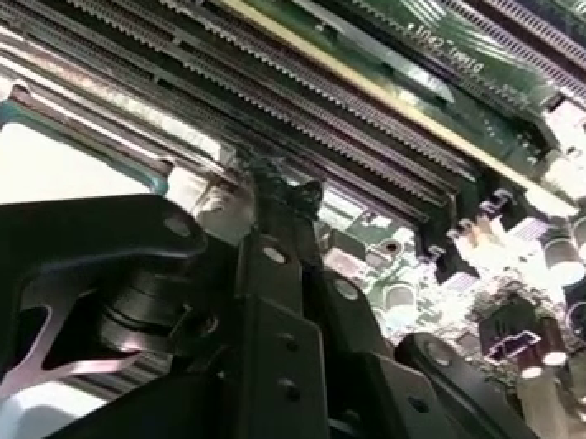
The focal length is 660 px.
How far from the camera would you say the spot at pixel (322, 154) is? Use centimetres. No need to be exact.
approximately 15 centimetres
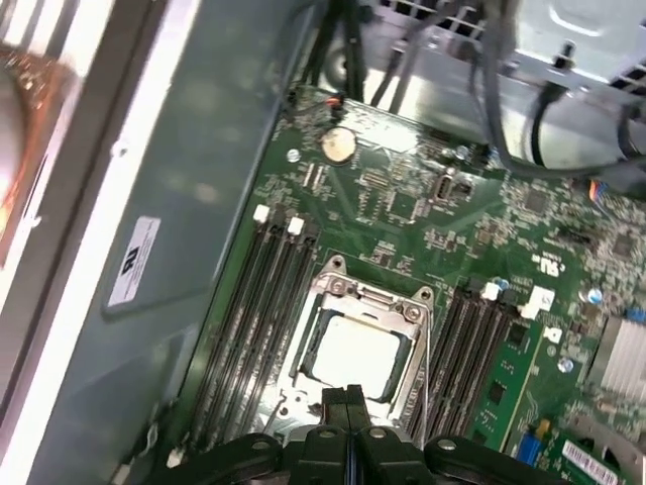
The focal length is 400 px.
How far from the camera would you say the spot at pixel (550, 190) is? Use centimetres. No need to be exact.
approximately 24 centimetres
